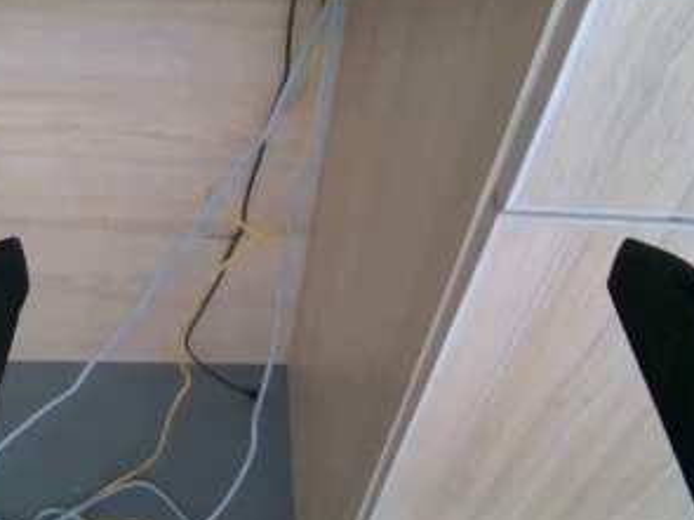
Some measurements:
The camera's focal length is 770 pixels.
### What's the distance to point (596,22) from the camera position?
a) 173 mm b) 781 mm c) 81 mm d) 367 mm
d)

### What's the distance to point (342,507) from the camera position?
a) 826 mm b) 1386 mm
a)

### What's the distance to point (231,128) from the camera position?
a) 483 mm b) 1008 mm c) 4395 mm d) 2105 mm
b)

